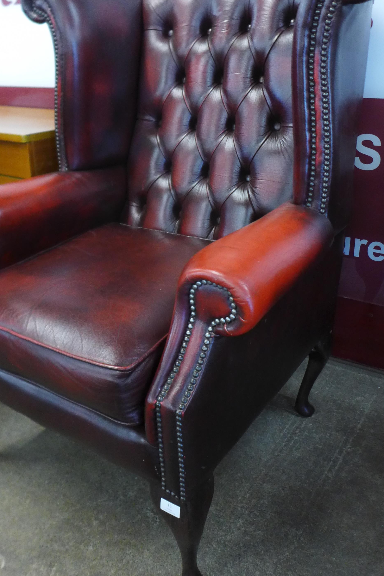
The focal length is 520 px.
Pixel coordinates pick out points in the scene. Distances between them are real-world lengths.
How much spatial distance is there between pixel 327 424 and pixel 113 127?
1.07 metres

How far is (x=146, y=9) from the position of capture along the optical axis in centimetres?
149

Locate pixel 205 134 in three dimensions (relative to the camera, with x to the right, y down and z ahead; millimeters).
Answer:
(38, -430, 1433)

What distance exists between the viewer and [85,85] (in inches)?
55.7

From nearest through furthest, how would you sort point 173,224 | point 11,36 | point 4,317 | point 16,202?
point 4,317 < point 16,202 < point 173,224 < point 11,36

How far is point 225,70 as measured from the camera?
1379 mm

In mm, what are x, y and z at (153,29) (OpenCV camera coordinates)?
(-114, -764, 1491)

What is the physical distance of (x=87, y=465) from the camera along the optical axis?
4.48ft

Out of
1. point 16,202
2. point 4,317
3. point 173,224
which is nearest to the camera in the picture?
point 4,317

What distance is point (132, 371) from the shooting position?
0.91m

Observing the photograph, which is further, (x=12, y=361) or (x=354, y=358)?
(x=354, y=358)

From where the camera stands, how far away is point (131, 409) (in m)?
0.94

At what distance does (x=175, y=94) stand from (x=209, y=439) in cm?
100

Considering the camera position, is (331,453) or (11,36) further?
(11,36)

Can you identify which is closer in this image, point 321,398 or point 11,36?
point 321,398

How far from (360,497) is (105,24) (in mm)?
1400

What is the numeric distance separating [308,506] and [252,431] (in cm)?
28

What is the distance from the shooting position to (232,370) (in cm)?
93

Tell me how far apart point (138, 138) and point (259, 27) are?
486mm

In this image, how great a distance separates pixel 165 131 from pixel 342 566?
3.87 feet

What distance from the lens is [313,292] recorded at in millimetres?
1210

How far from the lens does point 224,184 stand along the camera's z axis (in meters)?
1.41

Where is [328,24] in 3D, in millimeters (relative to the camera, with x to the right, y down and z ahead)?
(258, -496, 965)
